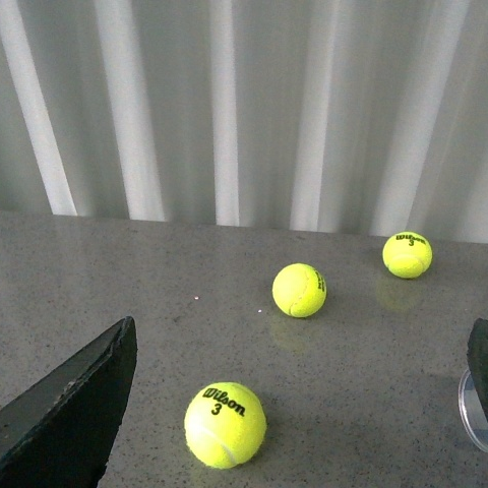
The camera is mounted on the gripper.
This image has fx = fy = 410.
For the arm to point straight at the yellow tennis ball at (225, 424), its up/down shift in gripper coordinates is 21cm down.
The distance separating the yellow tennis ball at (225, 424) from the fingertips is 25cm.
